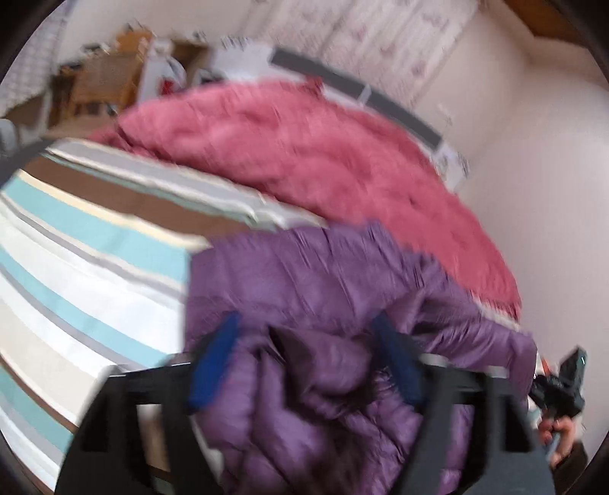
Q1. Note to self: check how much farther the grey headboard at (343, 77) is from the camera than the purple puffer jacket at (305, 289). Use a full sentence.
A1. Measured from the camera, the grey headboard at (343, 77) sits behind the purple puffer jacket at (305, 289) by 138.1 cm.

Q2. Note to self: check how much farther the spot at (491, 149) is from the camera than the spot at (192, 315). Use a full sentence.
A2. Measured from the camera, the spot at (491, 149) sits behind the spot at (192, 315) by 153.4 cm.

Q3. Note to self: check how much farther the spot at (317, 100) is from the camera than the spot at (284, 133). Use a full sentence.
A3. Measured from the camera, the spot at (317, 100) sits behind the spot at (284, 133) by 83.2 cm.

Q4. Note to self: check how much farther the spot at (431, 205) is from the camera than the spot at (142, 232). Use a full sentence.
A4. Measured from the camera, the spot at (431, 205) sits behind the spot at (142, 232) by 53.5 cm.

Q5. Give the depth of the spot at (460, 205) relative to the camera. Use a full sentence.
A5. From the lens, the spot at (460, 205) is about 101.9 cm away.

Q6. Using depth, how far is the purple puffer jacket at (305, 289) from the grey headboard at (343, 77)? Use a full sentence.
A6. The purple puffer jacket at (305, 289) and the grey headboard at (343, 77) sit about 211.6 cm from each other.

